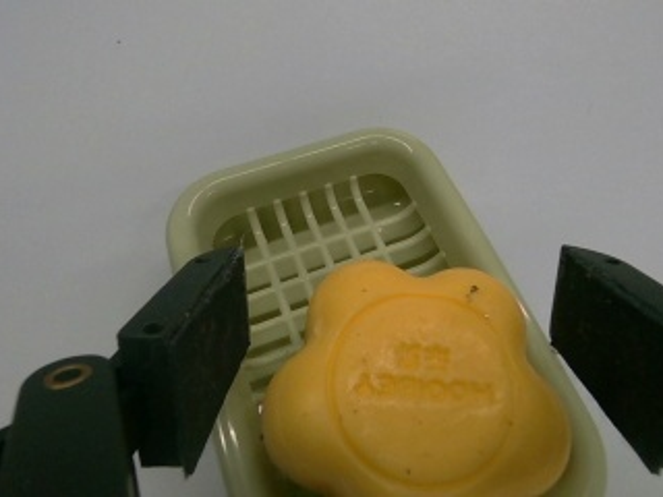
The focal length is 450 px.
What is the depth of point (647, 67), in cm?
20.7
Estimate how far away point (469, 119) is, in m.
0.189
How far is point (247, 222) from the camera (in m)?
0.144
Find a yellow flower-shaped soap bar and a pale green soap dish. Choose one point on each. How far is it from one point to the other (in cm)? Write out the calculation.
Yellow flower-shaped soap bar: pixel (415, 408), depth ≈ 8.6 cm
Pale green soap dish: pixel (347, 199), depth ≈ 15.0 cm
Offset across the image ≈ 4.9 cm
Depth offset = 15.0 - 8.6 = 6.4 cm
Straight-line distance = √(offset across the image² + depth offset²) = √(4.9² + 6.4²) = 8.1 cm
